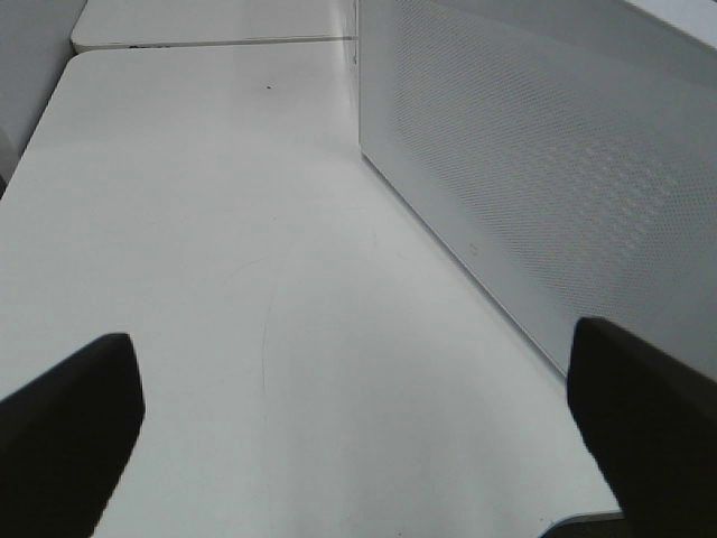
* **the counter at pixel (202,223) vs pixel (33,319) farther:** the counter at pixel (202,223)
* **real distance the counter at pixel (202,223) to pixel (317,229):** 10.4 centimetres
* **lens-to-pixel (522,334) distance:** 42.0 centimetres
* **farther from lens, pixel (294,198) or pixel (602,506):** pixel (294,198)
* **nearer item, pixel (636,36) vs pixel (317,229):** pixel (636,36)
* **distance camera to pixel (67,187):** 52.9 centimetres
